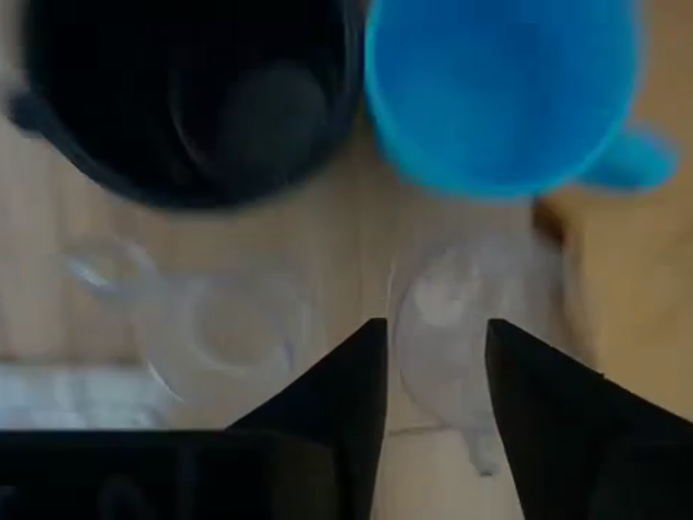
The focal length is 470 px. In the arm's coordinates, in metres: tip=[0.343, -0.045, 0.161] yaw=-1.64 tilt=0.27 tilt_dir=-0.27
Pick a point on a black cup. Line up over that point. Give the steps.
Black cup: pixel (126, 51)
Going straight down, the gripper lands at: (409, 279)
Offset right in the image ≈ -0.112 m
Offset up in the image ≈ 0.094 m
Image right, in the arm's axes = (cos(yaw), sin(yaw)) = (cos(-1.64), sin(-1.64)) = (-0.069, -0.998)
Image up, in the arm's axes = (-sin(yaw), cos(yaw)) = (0.998, -0.069)
Move = offset right × image right + offset up × image up = -0.112 × (-0.069, -0.998) + 0.094 × (0.998, -0.069) = (0.102, 0.105) m
New position = tip + move = (0.343, -0.045) + (0.102, 0.105) = (0.445, 0.060) m
Distance to move = √(0.102² + 0.105²) = 0.146 m
Lined up before moving (within 0.02 m)? 0.146 ≥ 0.02, so no
